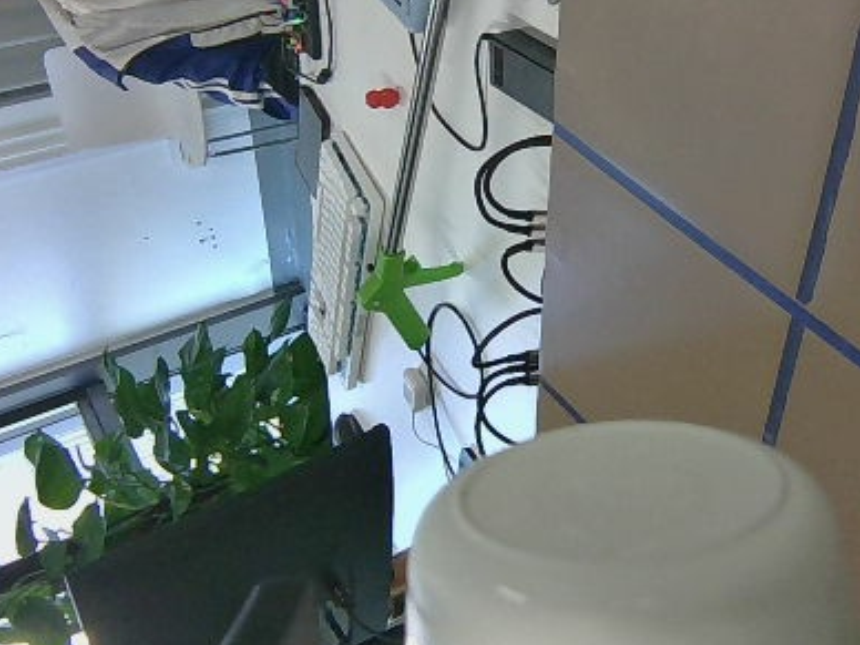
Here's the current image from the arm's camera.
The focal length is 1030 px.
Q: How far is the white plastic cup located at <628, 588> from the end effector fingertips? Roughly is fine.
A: Around 0.05 meters to the white plastic cup located at <628, 588>.
